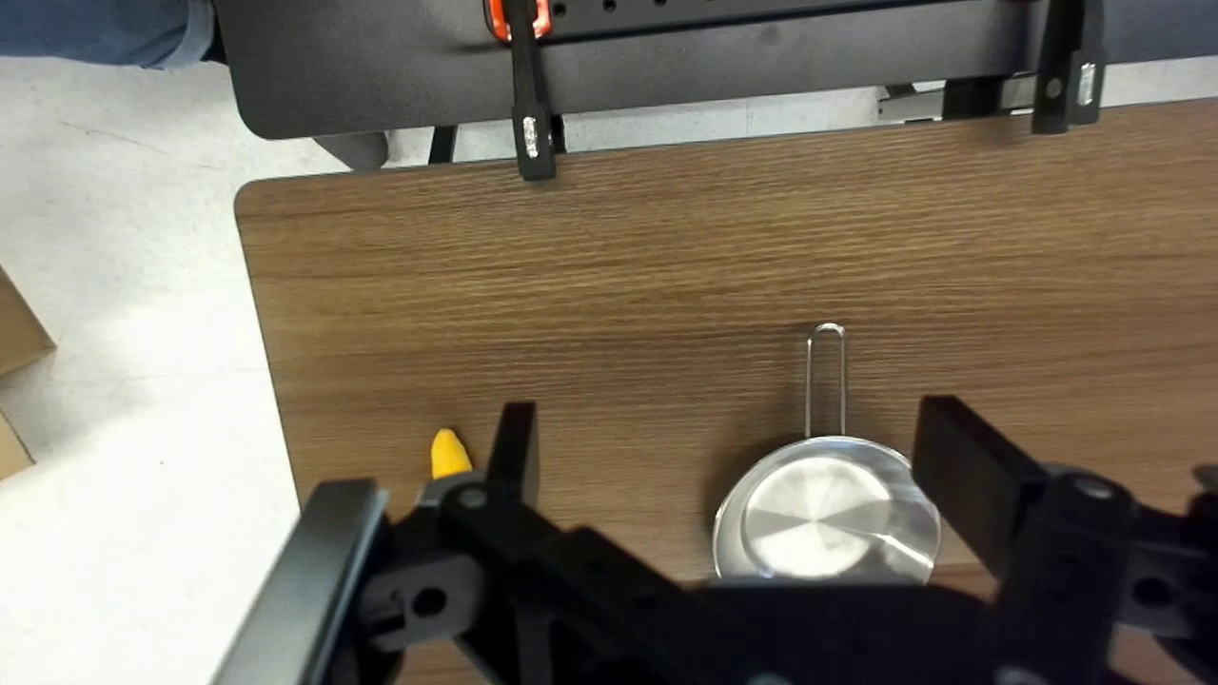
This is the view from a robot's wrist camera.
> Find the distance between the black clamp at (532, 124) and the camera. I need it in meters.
0.33
